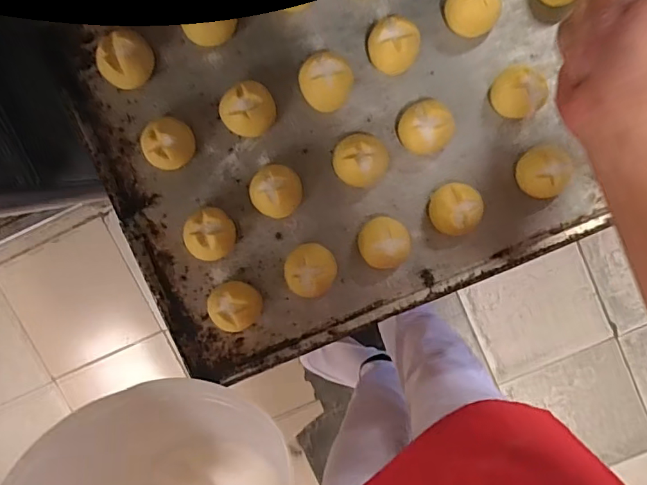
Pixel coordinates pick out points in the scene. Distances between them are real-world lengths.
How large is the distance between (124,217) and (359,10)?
0.835ft

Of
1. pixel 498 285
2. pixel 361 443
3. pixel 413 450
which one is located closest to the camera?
pixel 413 450

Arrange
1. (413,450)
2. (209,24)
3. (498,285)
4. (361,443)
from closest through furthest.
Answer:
(209,24), (413,450), (361,443), (498,285)

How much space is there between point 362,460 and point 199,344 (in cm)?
37.3

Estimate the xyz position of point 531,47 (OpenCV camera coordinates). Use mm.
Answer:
(169, -159, 395)

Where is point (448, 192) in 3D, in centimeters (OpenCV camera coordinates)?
(9.9, -4.0, 38.2)

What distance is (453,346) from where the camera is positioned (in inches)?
29.31

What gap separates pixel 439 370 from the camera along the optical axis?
2.108ft

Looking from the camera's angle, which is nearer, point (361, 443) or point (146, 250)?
point (146, 250)

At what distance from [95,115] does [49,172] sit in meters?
0.702

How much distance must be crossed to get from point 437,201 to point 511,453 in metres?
0.260

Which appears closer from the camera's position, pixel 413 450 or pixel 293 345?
pixel 293 345

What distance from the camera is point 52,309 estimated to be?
3.950 feet

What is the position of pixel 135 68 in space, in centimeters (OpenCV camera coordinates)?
(-14.6, -13.5, 37.6)

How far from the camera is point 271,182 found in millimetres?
373

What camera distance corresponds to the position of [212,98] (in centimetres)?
40.1

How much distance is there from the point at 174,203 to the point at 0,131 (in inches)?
26.49

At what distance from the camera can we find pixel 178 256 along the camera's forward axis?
399 mm

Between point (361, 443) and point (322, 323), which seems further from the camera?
point (361, 443)

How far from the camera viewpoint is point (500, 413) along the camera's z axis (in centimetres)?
52.4

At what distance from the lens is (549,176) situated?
1.223 ft

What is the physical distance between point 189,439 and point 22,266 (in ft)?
3.456

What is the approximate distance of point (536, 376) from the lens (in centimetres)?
115.0
